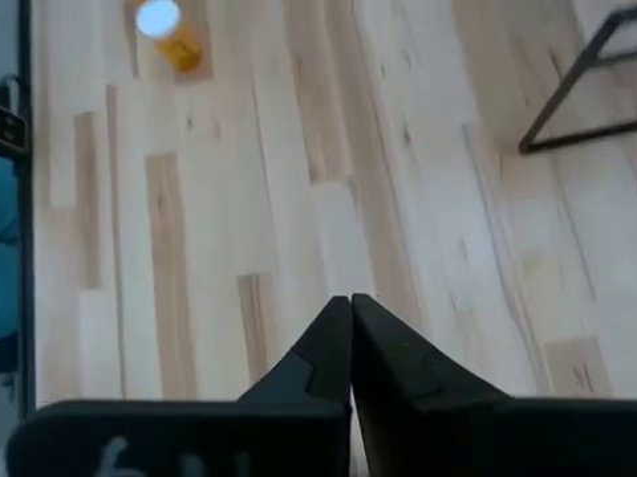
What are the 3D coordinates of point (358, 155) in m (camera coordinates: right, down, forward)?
(0.040, -0.083, 0.436)

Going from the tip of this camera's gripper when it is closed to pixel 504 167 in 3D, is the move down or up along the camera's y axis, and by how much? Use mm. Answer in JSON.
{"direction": "up", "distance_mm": 86}

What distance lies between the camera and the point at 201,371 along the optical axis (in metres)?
0.41

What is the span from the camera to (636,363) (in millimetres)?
361

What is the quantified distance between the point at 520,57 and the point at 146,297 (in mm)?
448

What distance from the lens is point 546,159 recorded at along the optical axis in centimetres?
40.7

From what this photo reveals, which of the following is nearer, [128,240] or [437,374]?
[437,374]

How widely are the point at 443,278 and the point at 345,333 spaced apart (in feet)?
1.10

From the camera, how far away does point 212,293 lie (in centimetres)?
43.0

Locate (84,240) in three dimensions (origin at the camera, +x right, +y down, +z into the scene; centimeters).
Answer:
(-25.8, 0.2, 46.5)

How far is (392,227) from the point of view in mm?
416

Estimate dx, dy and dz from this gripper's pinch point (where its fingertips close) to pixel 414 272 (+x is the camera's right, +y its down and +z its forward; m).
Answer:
(0.082, 0.012, 0.295)

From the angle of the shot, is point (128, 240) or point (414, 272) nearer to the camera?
point (414, 272)

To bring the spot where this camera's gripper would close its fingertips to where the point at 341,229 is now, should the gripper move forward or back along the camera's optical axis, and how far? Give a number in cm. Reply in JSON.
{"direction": "forward", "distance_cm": 31.4}

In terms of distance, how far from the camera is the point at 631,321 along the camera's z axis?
1.208 ft

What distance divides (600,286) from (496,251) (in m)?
0.09

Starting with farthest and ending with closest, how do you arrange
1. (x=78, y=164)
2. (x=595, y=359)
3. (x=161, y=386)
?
(x=78, y=164), (x=161, y=386), (x=595, y=359)

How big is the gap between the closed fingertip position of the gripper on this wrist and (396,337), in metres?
0.03

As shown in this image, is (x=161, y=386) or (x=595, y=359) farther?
(x=161, y=386)

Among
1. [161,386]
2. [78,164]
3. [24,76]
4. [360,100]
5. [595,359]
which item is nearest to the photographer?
[595,359]

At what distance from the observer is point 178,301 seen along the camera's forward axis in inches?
17.08

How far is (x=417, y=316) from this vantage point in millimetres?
396

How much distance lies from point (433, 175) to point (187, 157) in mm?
259

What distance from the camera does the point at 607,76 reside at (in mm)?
414

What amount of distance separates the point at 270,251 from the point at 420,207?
0.499 feet

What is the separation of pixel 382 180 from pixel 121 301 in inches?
11.66

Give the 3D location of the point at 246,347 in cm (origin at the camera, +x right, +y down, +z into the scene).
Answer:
(-7.0, 10.6, 41.4)
